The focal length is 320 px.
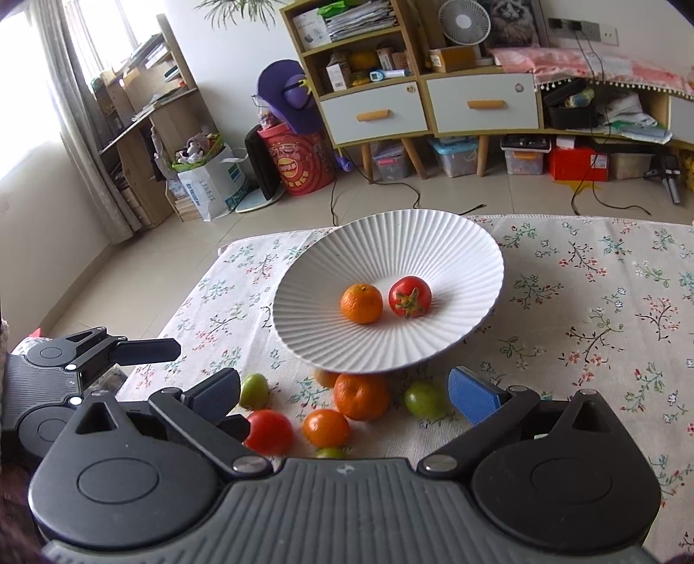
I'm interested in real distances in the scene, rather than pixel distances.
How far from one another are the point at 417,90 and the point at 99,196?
6.514ft

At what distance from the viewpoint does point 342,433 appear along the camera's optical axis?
208 mm

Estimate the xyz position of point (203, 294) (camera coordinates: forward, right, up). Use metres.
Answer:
(0.435, -0.203, 0.001)

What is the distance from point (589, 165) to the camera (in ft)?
2.613

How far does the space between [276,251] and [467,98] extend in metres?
0.837

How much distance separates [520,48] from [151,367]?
4.301 feet

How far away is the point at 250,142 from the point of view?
3.912 feet

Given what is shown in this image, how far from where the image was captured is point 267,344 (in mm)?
319

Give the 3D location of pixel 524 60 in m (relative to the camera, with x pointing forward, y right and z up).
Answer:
(0.674, 0.554, 0.720)

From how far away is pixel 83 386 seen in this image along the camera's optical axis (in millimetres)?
140

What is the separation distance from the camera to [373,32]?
29.89 inches

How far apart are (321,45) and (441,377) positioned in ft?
3.683

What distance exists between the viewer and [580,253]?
0.267 m

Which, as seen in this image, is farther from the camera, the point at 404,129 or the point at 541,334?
the point at 404,129

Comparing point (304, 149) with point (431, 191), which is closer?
point (431, 191)

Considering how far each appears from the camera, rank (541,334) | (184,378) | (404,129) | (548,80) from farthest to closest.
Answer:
(404,129) → (548,80) → (184,378) → (541,334)

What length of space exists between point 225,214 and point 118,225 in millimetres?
937

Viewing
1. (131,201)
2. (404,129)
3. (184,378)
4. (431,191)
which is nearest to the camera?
(184,378)

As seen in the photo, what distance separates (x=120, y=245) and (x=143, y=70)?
125.1cm

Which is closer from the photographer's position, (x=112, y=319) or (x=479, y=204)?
(x=479, y=204)

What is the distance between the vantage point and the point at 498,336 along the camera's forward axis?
0.791 ft

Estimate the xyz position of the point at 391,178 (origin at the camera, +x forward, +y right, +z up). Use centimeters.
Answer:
(120.4, 18.5, 45.5)

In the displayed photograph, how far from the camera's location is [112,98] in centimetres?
149.6
